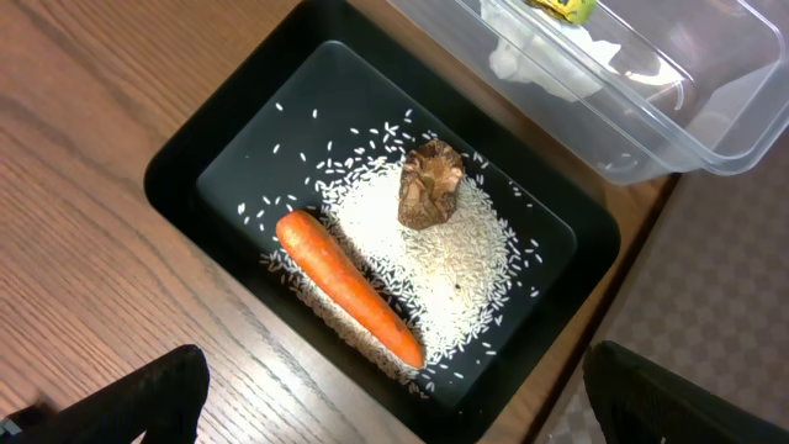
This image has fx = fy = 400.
**Question:** How wide is the orange carrot at 311,246, for grasping purposes? A rough figure will do.
**Answer:** about 2 centimetres

**Question:** How far away does the orange carrot at 311,246 sit from the point where this was shot? A rough figure will do.
**Answer:** about 26 centimetres

**Question:** If you stretched a string from the black tray at 327,67 straight to the orange carrot at 311,246, how long would it be? A rough figure will do.
**Answer:** about 14 centimetres

**Question:** What length does the orange carrot at 311,246 have? A rough figure will do.
**Answer:** about 13 centimetres

